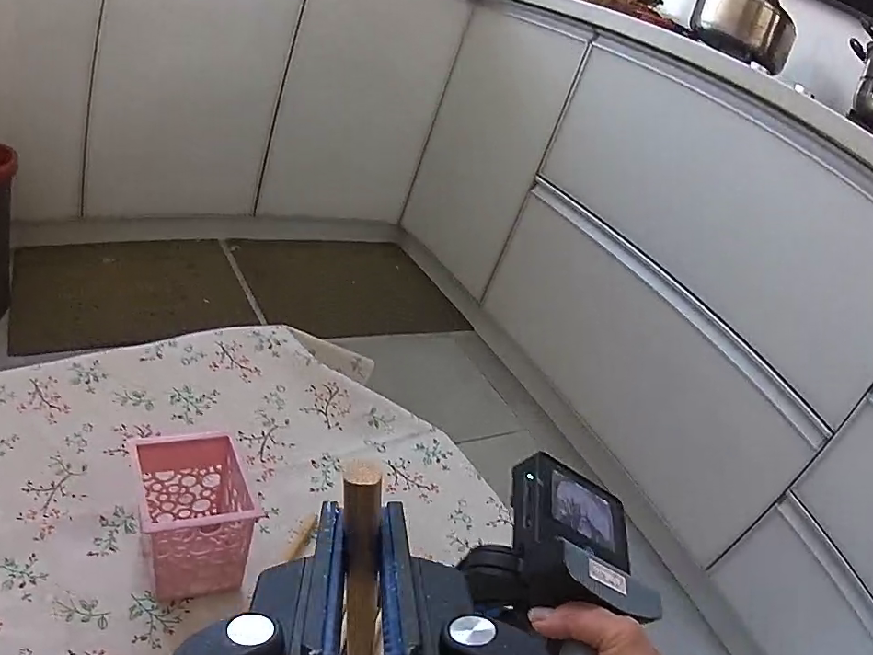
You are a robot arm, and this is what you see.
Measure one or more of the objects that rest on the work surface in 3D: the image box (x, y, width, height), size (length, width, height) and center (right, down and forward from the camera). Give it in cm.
1. pink plastic basket: [129, 433, 134, 168], [8.5, 8.0, 10.1], [-16.7, 13.4, 35.2] cm

